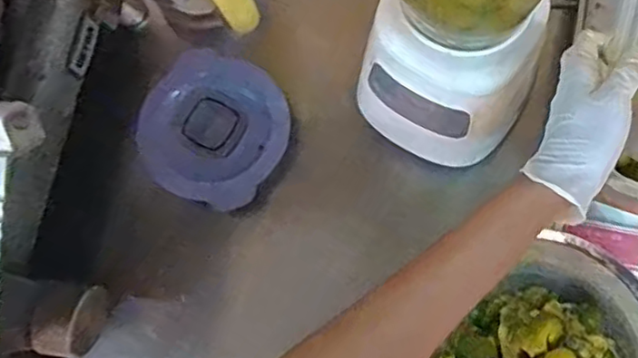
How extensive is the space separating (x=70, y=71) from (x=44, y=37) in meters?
0.037

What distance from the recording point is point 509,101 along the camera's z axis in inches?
22.41

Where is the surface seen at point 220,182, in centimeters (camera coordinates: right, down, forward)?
(-9.1, 0.2, 67.5)

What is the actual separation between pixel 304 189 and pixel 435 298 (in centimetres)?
34.4

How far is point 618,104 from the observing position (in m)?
0.399

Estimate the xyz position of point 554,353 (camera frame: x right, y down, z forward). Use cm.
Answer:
(19.0, 14.2, 49.9)

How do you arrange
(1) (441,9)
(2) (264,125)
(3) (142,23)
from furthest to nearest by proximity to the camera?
(3) (142,23) → (2) (264,125) → (1) (441,9)

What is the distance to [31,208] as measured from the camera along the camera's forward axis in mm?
643

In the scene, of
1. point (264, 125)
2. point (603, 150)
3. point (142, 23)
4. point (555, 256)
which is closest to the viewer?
point (603, 150)

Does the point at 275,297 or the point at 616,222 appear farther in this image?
the point at 275,297

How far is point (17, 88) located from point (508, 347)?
0.495 meters

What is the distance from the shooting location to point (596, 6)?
56.5cm

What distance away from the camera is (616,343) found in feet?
1.705

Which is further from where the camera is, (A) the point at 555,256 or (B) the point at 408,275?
(A) the point at 555,256

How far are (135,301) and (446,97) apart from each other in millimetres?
384

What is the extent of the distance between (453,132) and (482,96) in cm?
4.6

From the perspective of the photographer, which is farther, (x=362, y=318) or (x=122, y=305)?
(x=122, y=305)

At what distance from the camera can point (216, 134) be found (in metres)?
0.676

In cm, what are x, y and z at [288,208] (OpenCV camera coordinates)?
(-2.8, 3.2, 73.2)

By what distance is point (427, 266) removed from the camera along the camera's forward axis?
0.410 meters

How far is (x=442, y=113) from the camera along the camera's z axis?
55.5cm

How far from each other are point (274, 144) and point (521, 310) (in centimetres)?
29.6

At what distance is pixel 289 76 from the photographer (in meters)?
0.819
